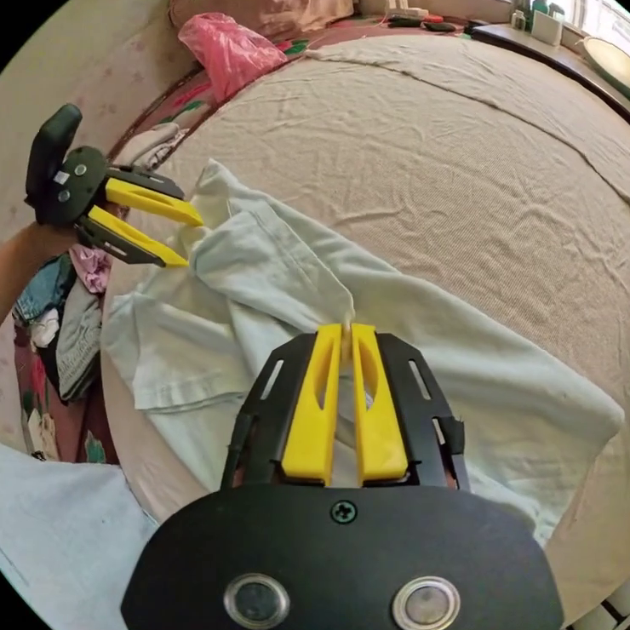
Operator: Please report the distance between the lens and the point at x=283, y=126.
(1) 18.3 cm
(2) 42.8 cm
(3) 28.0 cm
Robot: (3)
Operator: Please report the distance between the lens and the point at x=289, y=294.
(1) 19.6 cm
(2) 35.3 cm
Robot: (1)
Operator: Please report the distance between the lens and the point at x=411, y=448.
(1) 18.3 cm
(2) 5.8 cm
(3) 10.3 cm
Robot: (2)
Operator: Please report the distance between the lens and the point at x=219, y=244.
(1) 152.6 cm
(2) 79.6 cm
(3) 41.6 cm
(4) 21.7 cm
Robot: (4)
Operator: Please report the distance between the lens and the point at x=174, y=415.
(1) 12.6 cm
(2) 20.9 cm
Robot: (2)
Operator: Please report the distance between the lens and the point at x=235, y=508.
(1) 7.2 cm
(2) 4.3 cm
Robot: (2)
